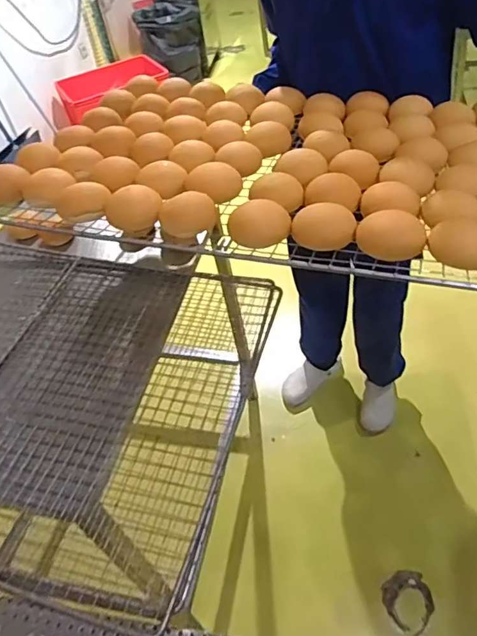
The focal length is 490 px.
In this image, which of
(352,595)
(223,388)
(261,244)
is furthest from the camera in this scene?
(352,595)

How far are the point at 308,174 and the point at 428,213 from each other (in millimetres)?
206

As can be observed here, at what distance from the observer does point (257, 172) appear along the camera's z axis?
0.769m

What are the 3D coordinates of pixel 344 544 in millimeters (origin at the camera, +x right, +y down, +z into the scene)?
(295, 608, 1460)

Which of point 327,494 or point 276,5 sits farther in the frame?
point 327,494

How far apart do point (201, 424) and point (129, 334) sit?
9.42 inches

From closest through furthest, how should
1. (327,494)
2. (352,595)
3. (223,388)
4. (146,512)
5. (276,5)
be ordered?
(146,512) < (223,388) < (276,5) < (352,595) < (327,494)

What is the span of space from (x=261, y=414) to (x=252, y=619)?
55.5cm

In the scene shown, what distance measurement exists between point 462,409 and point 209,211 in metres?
1.292

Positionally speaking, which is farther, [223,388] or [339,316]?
[339,316]

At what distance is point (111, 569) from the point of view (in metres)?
0.674

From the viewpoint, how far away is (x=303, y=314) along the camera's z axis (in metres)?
1.642

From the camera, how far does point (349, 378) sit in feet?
5.649

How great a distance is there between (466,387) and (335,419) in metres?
0.442

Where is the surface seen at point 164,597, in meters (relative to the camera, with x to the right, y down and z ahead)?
(-0.084, 0.317, 0.639)

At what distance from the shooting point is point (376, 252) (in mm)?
568

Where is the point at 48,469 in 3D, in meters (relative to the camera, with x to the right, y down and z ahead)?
(-0.272, 0.210, 0.771)

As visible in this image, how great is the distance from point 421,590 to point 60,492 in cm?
104.4

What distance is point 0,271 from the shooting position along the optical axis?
3.456 ft

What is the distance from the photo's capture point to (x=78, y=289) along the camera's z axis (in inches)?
39.10

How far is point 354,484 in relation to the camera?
1.562m

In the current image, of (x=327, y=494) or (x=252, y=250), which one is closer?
(x=252, y=250)

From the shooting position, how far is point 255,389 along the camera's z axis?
5.787 ft
